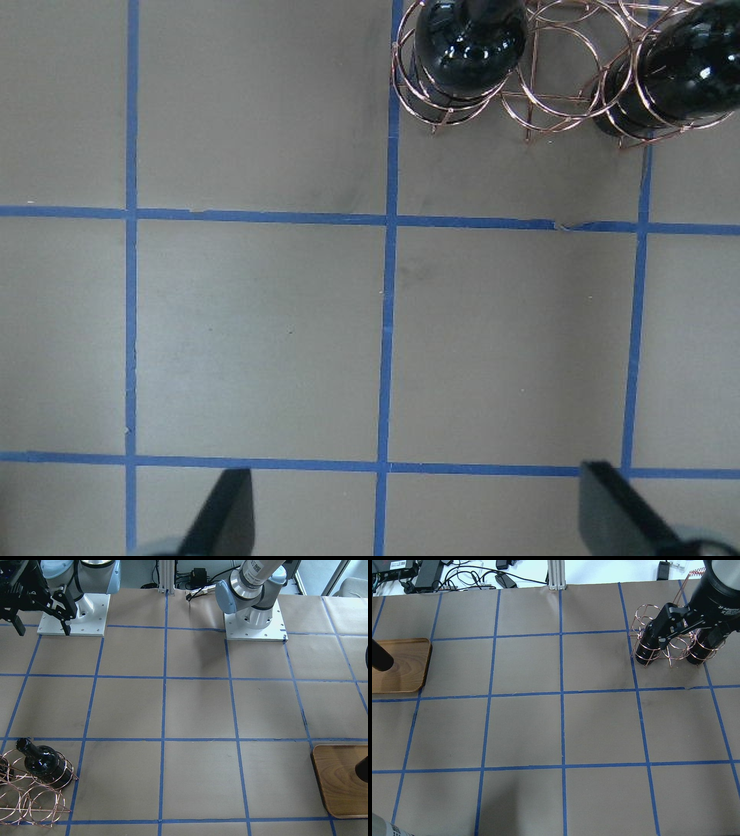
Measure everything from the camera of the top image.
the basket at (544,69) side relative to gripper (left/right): right
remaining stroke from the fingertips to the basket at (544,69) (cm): 35.1
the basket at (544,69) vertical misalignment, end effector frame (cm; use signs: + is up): +21.8
